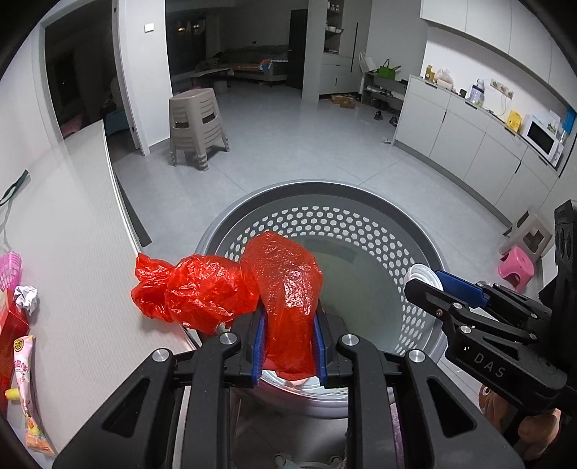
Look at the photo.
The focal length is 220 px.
Estimate the distance between the camera and the point at 424,111. Measure in feet. Reply in plain English.
The camera's distance to the point at 424,111 comes out to 5.0 ft.
how far away is the point at 374,104 from the camera in this shot
Measure in feet. Reply in plain English.
The camera's distance to the point at 374,104 comes out to 10.0 ft.
Camera-wise, the point at 132,268 or the point at 211,419, which is closer? Reply in plain English.
Of the point at 132,268 and the point at 211,419, the shallower in depth is the point at 211,419.
Is the point at 184,73 nearer the camera than the point at 442,81 is? (Y/N)
N
Report the point-to-point distance between the point at 184,73 and the point at 132,268. Measure in feet. Reply in plain English.
Taking depth into account, the point at 184,73 and the point at 132,268 are 21.8 ft apart.
How far do you reckon the point at 211,419 is from the point at 424,111? Measure in feet. Reply in plain English.
The segment joining the point at 211,419 and the point at 424,111 has a length of 7.7 ft.
What is the distance between the point at 342,353 and the point at 374,104, measured point to point? Measure in feet. Reply in plain English.
As the crow flies, the point at 342,353 to the point at 374,104 is 13.3 ft.
